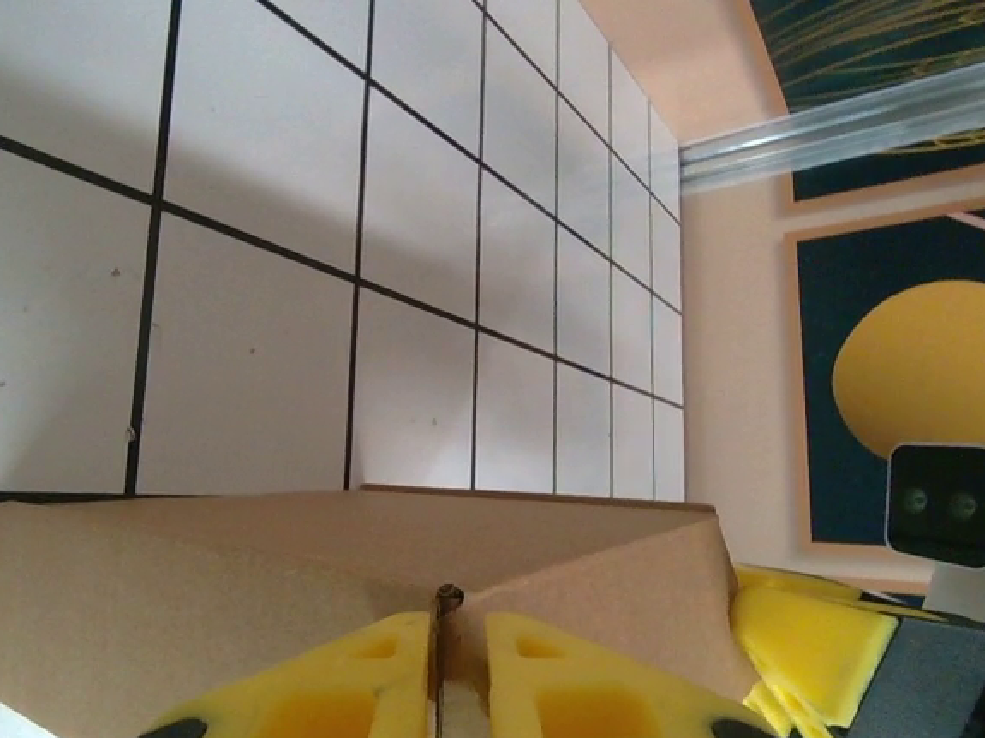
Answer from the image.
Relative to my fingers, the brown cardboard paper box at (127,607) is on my left.
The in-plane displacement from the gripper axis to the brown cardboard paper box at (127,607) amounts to 2.7 in to the left and 1.3 in down.
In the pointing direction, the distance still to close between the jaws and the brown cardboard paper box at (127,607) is 1.6 in.
